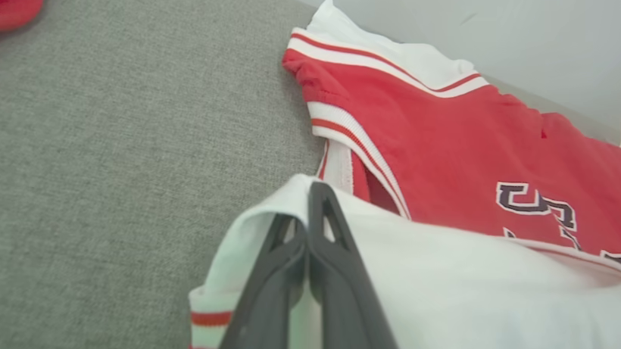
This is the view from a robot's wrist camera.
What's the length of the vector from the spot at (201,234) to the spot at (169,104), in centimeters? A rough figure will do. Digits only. 7
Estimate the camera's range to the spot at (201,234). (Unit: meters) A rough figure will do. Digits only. 0.14
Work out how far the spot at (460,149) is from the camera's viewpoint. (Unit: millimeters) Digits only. 230
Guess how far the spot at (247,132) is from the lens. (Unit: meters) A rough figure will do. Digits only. 0.18
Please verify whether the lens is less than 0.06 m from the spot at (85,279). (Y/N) N.
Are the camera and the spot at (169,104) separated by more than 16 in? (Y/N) N.
